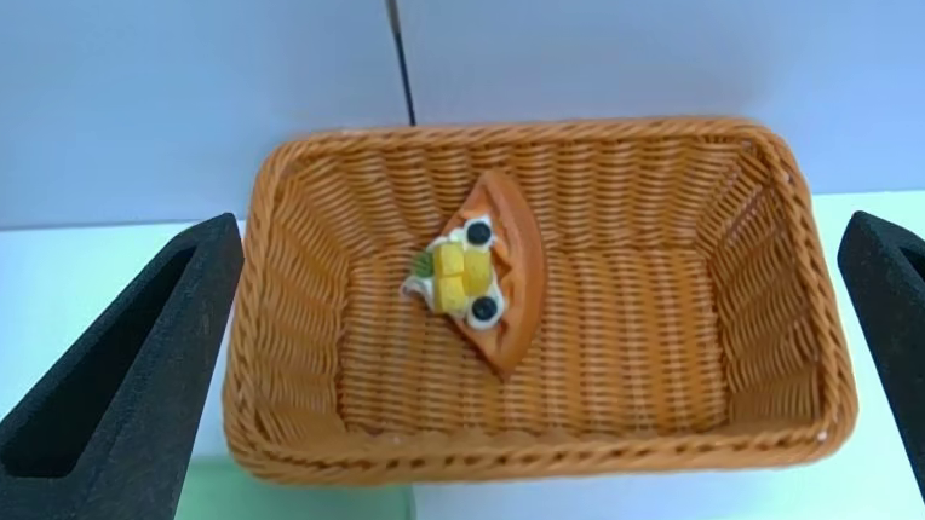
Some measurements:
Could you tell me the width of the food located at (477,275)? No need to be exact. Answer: Probably around 7 cm.
